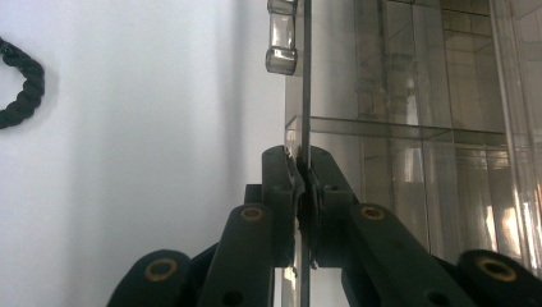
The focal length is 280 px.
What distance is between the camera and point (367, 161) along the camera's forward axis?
19.0cm

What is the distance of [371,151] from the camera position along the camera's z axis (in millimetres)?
190

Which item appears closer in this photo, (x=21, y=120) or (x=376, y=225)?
(x=376, y=225)

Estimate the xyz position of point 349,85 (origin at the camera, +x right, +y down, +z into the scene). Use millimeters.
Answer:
(57, -49, 200)

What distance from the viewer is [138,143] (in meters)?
0.177

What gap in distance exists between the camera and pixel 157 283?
0.053 metres

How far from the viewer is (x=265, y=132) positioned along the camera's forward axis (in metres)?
0.194

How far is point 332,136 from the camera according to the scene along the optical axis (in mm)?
194

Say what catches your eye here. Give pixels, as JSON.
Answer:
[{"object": "black ring", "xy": [19, 83]}, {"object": "small clear handle", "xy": [281, 40]}]

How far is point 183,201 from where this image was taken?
0.580ft

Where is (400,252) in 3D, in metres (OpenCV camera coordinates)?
(0.027, 0.021, 0.057)

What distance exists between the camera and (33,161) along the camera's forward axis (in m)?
0.164

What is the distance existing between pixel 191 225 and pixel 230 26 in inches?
5.62

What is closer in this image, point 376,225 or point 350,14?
point 376,225

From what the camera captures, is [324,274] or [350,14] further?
[350,14]

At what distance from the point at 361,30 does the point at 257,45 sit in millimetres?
78

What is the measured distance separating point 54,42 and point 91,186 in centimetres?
9.7

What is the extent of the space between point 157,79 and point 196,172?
2.66 inches
